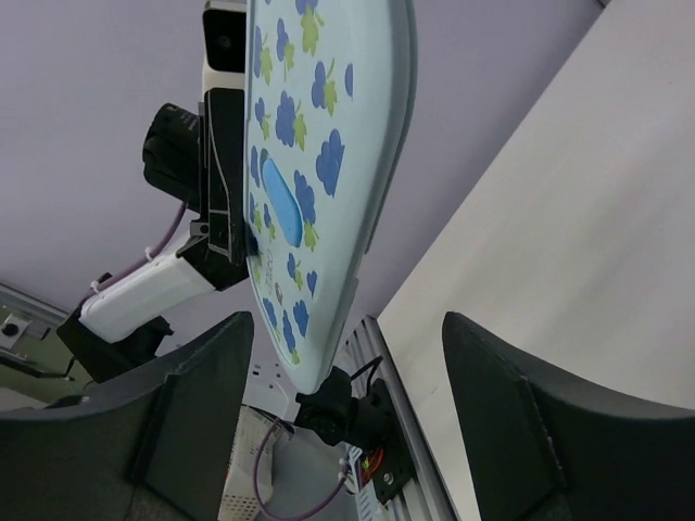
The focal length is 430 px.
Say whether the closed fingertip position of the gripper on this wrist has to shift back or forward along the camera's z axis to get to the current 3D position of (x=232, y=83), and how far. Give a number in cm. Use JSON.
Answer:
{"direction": "forward", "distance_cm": 11.9}

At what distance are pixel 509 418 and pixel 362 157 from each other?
0.212ft

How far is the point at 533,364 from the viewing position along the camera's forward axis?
0.095 metres

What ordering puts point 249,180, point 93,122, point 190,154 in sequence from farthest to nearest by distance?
point 93,122 > point 190,154 > point 249,180

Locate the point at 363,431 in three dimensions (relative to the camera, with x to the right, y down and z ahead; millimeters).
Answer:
(15, 227, 579)

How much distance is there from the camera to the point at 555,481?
6.7 cm

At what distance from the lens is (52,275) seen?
0.798 meters

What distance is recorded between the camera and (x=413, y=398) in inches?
24.01

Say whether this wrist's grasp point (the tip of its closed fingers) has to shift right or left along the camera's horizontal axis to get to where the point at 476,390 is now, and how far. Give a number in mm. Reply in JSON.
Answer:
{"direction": "right", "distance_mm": 33}

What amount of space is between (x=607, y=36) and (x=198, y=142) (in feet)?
2.216

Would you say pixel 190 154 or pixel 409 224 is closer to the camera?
pixel 190 154

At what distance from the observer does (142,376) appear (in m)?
0.089

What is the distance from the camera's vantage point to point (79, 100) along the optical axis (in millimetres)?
692

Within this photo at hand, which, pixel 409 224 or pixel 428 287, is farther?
pixel 409 224

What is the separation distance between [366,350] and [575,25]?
698 mm

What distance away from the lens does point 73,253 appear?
786mm

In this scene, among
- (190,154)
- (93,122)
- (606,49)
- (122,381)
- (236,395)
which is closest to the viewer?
(122,381)

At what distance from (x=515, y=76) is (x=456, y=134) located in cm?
14.3

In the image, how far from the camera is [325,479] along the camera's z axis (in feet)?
2.220

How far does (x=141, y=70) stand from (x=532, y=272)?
0.673 meters

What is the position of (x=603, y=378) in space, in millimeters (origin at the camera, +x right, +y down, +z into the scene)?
(227, 102, 380)

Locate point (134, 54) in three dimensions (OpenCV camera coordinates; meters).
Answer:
(-0.350, -0.338, 0.675)

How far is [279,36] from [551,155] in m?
0.599

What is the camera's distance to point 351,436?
0.577m

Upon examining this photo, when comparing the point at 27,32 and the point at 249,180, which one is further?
the point at 27,32

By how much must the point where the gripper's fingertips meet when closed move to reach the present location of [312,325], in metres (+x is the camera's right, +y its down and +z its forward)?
(-0.013, 0.003, 0.007)

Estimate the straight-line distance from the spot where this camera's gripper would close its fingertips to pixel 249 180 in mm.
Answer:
87
